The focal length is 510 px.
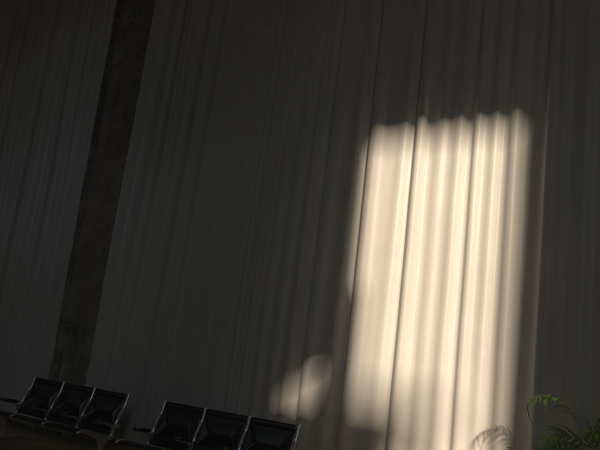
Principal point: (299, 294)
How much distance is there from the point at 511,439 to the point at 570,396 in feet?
2.29

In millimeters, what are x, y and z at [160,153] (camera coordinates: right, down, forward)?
(-2140, -2166, 7919)

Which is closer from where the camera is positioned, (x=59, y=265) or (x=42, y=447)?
(x=42, y=447)

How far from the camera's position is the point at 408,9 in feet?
21.1

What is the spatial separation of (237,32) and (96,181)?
3.38 meters

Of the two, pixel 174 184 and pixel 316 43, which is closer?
pixel 316 43

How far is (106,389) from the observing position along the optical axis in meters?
7.63

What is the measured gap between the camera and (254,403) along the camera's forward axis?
21.0ft

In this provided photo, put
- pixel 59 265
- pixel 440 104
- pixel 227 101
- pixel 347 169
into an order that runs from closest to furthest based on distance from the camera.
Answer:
pixel 440 104
pixel 347 169
pixel 227 101
pixel 59 265

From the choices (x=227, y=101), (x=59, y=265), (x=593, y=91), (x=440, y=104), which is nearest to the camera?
(x=593, y=91)

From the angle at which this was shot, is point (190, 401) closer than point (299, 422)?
No

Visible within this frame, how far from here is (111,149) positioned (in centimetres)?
870

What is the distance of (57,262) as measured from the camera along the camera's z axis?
8.54 m

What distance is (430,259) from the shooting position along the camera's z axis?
573 cm

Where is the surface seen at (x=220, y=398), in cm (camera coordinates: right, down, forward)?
(-104, 134, 669)

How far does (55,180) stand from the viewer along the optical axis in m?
8.94

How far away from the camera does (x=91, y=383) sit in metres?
7.73

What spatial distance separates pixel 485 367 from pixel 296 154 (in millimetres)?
3578

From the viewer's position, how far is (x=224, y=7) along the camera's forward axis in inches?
308

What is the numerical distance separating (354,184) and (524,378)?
2928 mm

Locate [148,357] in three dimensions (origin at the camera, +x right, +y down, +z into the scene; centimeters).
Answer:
(-215, 90, 731)

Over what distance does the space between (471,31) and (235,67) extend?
3333 millimetres

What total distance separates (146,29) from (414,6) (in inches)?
191
